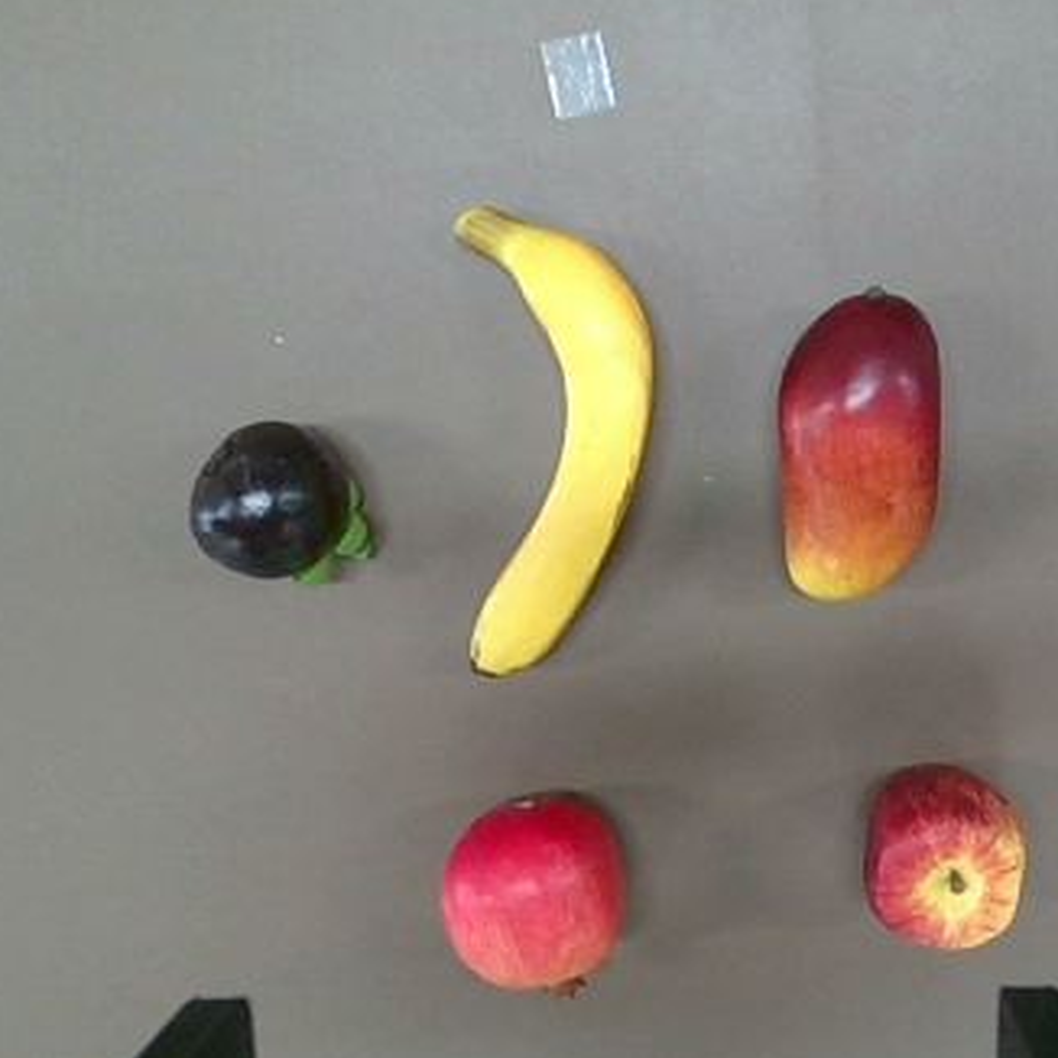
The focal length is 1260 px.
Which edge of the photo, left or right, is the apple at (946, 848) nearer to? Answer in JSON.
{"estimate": "right"}
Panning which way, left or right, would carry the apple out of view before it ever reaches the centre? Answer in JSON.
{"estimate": "left"}
